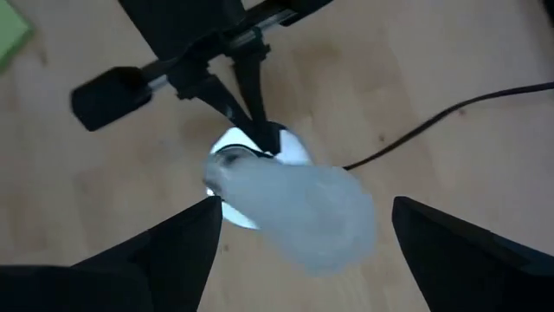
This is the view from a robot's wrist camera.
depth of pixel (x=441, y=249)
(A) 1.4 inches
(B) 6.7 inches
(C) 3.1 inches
(C)
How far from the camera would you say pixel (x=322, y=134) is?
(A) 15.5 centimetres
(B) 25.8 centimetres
(B)
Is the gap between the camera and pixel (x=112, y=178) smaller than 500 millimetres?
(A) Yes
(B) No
(A)
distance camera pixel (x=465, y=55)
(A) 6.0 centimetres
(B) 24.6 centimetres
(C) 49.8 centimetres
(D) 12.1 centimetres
(B)
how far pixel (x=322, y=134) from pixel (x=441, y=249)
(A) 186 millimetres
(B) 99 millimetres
(A)
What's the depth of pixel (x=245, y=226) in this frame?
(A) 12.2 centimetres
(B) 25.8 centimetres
(B)
